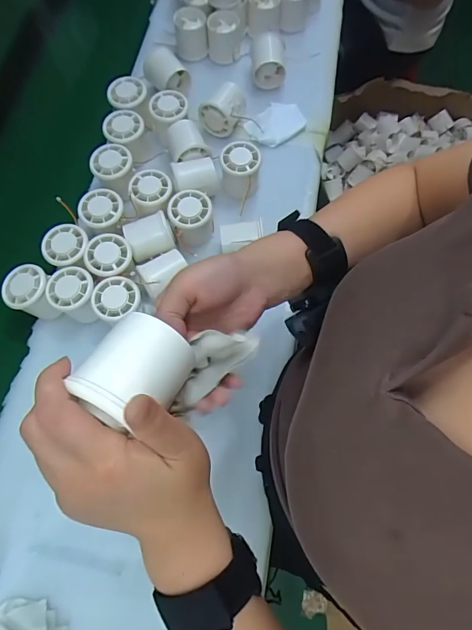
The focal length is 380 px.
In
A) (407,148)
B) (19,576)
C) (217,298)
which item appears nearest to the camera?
(217,298)

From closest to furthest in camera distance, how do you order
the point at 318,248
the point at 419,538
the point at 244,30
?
1. the point at 419,538
2. the point at 318,248
3. the point at 244,30

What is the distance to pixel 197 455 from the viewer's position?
20.0 cm

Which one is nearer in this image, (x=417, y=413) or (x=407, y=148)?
(x=417, y=413)

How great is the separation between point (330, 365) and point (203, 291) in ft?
0.306

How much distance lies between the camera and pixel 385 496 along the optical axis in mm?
159

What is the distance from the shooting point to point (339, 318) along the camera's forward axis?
230mm

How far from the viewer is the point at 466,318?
0.157 meters

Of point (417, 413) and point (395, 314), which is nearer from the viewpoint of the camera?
point (417, 413)

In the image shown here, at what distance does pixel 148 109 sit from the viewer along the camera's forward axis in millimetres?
554

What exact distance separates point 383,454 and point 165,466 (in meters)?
0.101

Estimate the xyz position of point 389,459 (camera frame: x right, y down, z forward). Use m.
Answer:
(0.065, 0.062, 0.163)

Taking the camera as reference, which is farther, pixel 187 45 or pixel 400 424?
pixel 187 45

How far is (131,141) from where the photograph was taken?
52.3cm

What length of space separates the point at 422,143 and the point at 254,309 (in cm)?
105.4

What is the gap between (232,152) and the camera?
515 millimetres

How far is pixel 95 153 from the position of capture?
1.692 feet

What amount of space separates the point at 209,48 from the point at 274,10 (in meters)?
0.137

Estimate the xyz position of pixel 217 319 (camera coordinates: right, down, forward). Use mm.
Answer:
(-14, 3, 277)

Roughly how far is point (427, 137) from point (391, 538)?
1.243 meters

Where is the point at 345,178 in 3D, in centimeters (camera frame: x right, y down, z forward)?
(30.6, -38.2, 107.7)

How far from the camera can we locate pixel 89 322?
49.7 cm

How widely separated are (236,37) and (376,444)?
684 mm
